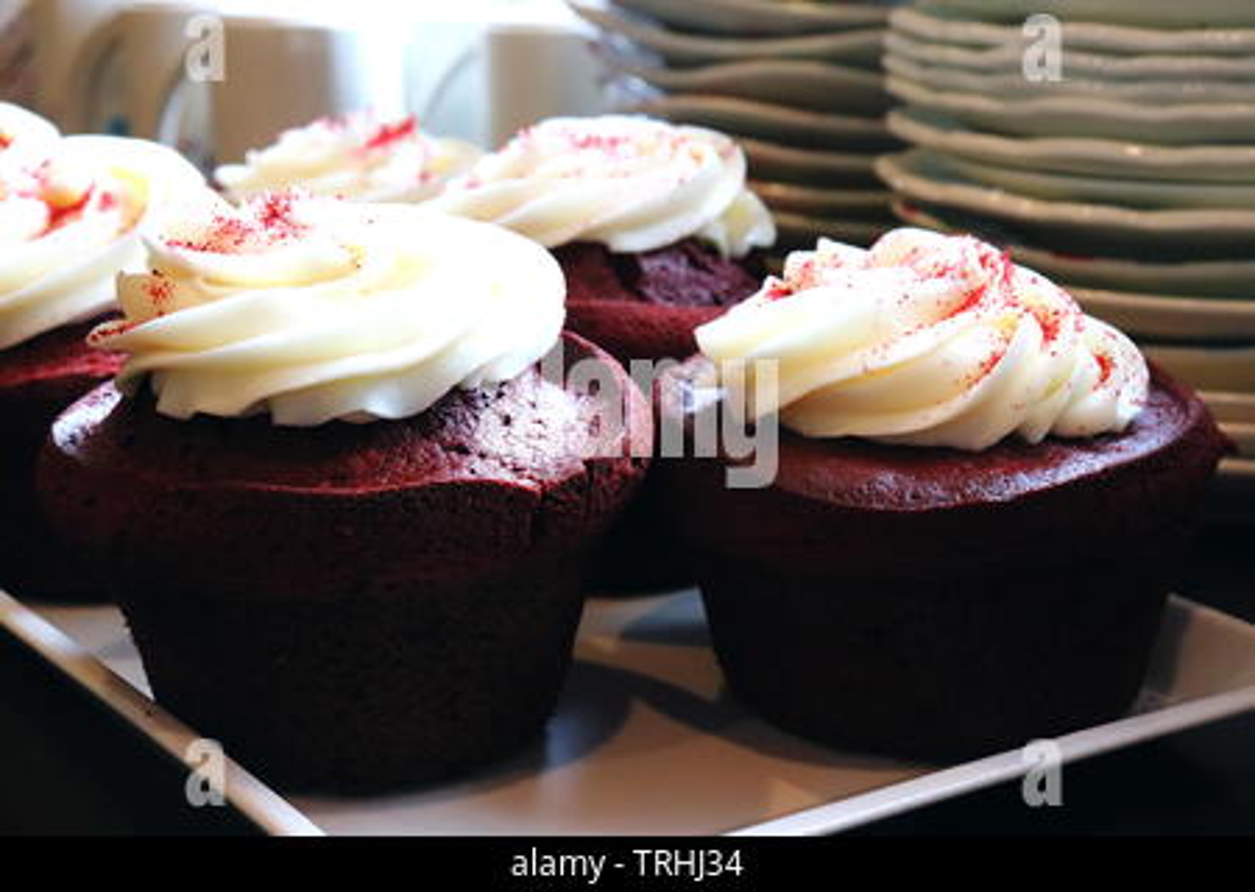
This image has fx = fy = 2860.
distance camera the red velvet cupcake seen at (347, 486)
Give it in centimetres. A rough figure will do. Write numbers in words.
thirty-six centimetres
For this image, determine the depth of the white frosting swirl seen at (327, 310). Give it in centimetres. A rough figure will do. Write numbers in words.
thirty-seven centimetres
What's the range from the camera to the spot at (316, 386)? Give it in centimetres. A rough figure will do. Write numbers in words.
thirty-six centimetres
